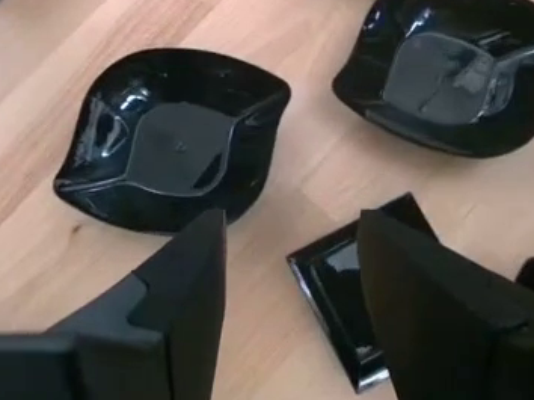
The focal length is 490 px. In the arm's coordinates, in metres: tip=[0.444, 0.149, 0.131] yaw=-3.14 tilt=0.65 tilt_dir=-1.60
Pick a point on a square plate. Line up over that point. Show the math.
Square plate: at (325, 269)
Where the gripper would land: (255, 273)
Error right in the picture ≈ 0.031 m
Error up in the picture ≈ 0.001 m
Picture right, in the arm's axes = (cos(yaw), sin(yaw)) = (cos(-3.14), sin(-3.14)) = (-1.000, -0.002)
Picture up, in the arm's axes = (-sin(yaw), cos(yaw)) = (0.002, -1.000)
Move = error right × picture right + error up × picture up = 0.031 × (-1.000, -0.002) + 0.001 × (0.002, -1.000) = (-0.031, -0.001) m
Goal = tip + move = (0.444, 0.149) + (-0.031, -0.001) = (0.413, 0.148) m
Length of the move = √((-0.031)² + (-0.001)²) = 0.031 m
Lined up already (within 0.02 m)? 0.031 ≥ 0.02, so no
